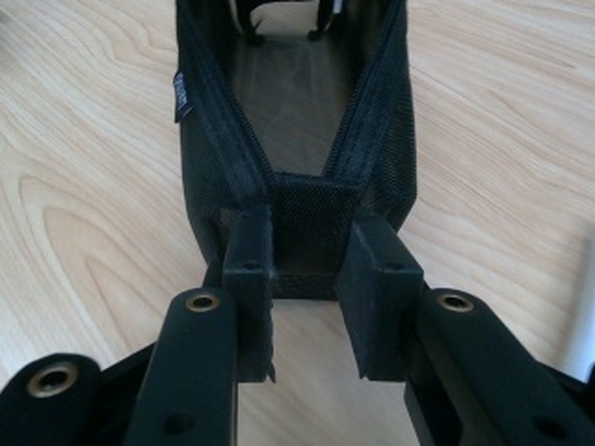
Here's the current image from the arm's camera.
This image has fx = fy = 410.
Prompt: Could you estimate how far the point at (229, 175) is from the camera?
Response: 4 inches

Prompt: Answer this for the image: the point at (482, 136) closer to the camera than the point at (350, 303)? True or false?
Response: false

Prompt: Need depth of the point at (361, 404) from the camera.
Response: 5 inches

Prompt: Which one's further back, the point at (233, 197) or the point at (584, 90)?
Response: the point at (584, 90)

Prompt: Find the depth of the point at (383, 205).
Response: 4 inches

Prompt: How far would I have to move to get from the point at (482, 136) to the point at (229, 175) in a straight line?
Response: 7 inches

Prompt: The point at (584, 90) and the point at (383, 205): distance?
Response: 8 inches

